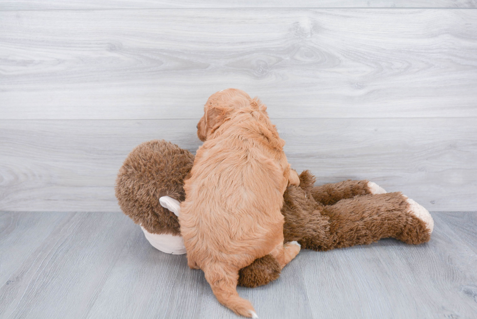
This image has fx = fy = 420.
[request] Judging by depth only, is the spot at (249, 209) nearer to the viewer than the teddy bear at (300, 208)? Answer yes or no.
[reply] Yes
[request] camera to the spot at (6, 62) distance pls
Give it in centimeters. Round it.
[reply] 76cm
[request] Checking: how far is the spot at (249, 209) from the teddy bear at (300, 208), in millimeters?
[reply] 143mm
